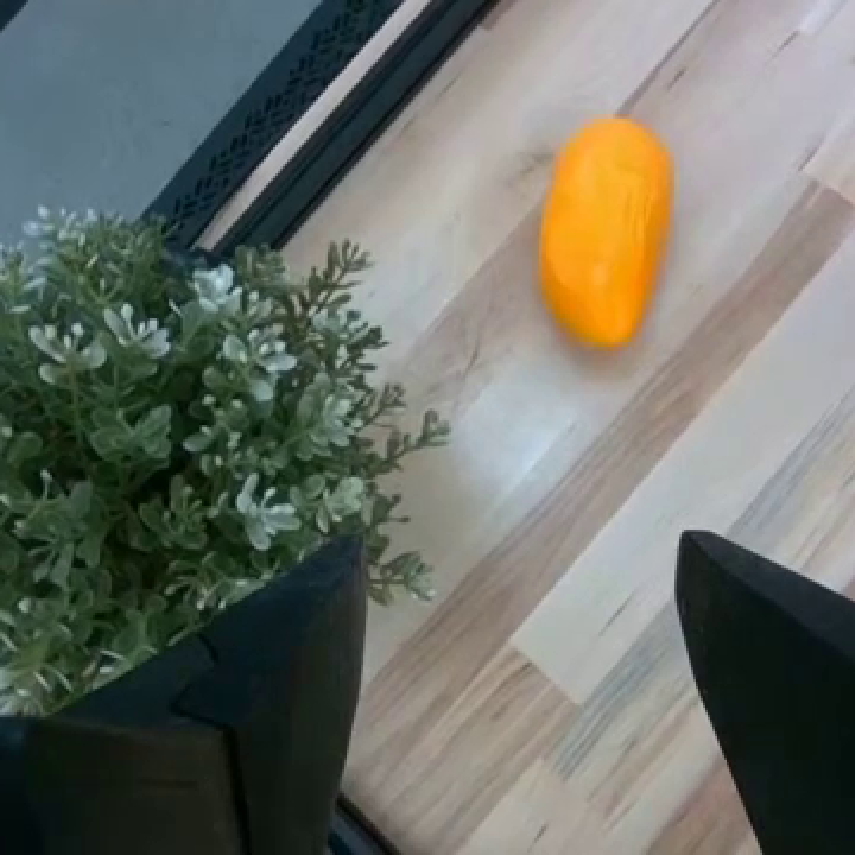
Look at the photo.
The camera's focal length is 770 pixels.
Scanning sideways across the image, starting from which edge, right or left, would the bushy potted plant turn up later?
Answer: right
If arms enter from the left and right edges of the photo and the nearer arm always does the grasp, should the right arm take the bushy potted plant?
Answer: no
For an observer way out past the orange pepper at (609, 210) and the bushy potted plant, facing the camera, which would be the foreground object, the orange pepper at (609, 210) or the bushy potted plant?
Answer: the orange pepper
